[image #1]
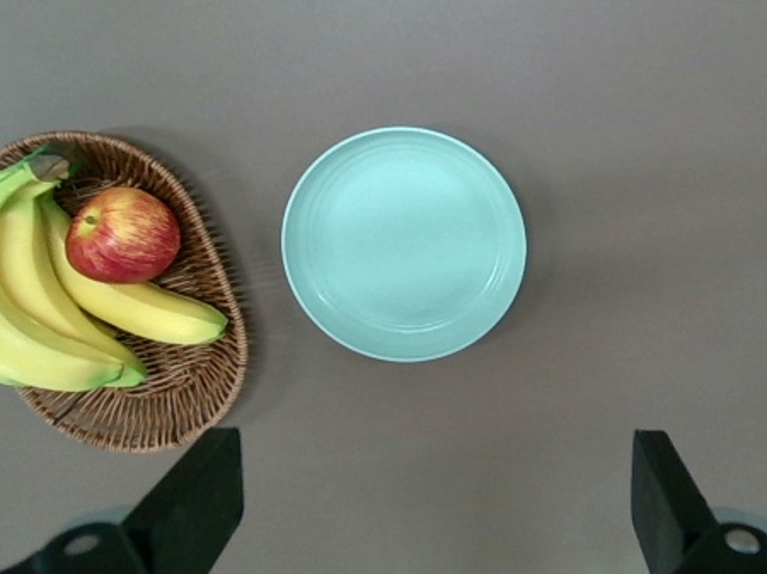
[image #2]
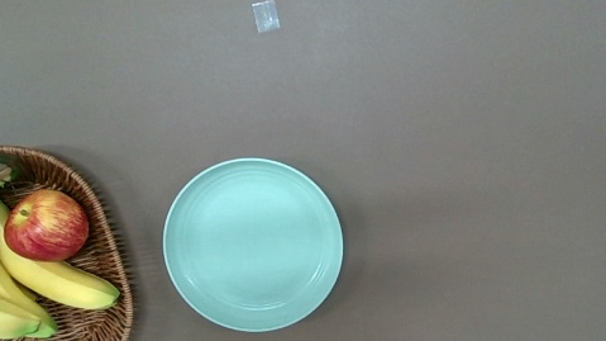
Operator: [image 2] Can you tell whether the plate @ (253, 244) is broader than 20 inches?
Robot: no
